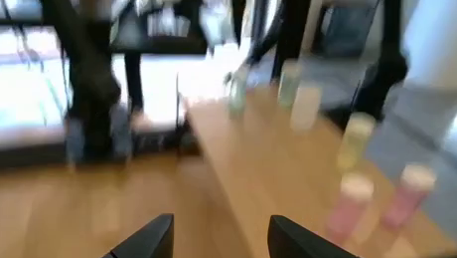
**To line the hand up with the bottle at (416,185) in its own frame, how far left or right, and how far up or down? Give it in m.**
Shift 0.187 m right and 0.051 m down.

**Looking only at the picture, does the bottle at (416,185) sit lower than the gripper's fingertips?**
No.

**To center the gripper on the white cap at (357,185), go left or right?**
Easy: right.

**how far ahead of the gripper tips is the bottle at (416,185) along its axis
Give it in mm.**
Something like 167 mm.

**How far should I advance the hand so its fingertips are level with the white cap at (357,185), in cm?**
Close to 16.2 cm.

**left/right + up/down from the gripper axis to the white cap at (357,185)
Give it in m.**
Move 0.131 m right and 0.049 m down.

